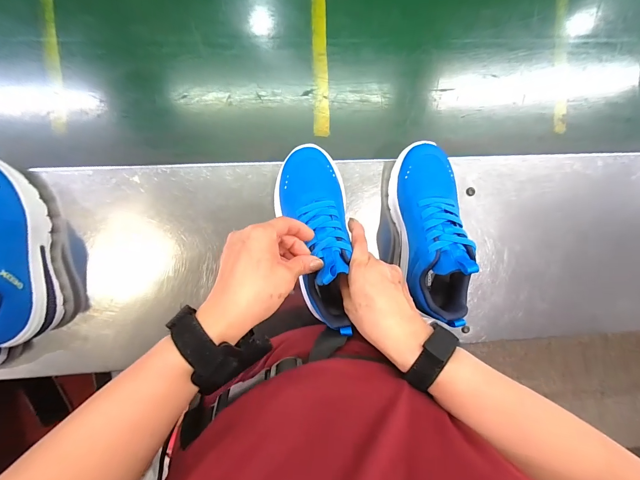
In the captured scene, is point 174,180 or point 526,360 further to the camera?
point 526,360

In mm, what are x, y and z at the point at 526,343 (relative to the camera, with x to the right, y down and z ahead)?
(843, 423, 1248)

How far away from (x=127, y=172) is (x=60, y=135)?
11.7cm

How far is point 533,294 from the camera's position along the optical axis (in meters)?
0.449

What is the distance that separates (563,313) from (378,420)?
405 mm

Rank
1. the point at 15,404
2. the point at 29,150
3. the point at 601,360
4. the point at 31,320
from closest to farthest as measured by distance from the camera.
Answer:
the point at 31,320 → the point at 29,150 → the point at 15,404 → the point at 601,360

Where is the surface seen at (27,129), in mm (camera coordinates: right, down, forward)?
(-375, -141, 392)

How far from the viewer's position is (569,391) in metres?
1.277

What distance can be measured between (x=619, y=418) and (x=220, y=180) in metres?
1.900

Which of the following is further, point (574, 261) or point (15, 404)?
point (15, 404)

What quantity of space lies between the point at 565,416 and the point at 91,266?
20.63 inches

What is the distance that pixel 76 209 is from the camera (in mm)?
390

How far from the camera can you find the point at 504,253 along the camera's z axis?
0.436 metres

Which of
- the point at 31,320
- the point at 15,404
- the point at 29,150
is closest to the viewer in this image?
the point at 31,320

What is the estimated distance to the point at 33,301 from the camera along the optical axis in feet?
1.156

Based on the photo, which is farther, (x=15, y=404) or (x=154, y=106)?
(x=15, y=404)

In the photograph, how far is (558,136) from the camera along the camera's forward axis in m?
0.455

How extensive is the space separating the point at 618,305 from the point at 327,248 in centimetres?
48.0

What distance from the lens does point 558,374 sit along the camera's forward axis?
1.264m

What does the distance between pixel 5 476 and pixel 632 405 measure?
6.552 feet

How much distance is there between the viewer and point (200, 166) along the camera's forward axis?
0.387 m

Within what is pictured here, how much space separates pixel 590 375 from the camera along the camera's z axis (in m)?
1.274

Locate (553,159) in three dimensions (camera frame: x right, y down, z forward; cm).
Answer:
(32.3, -11.2, 42.2)
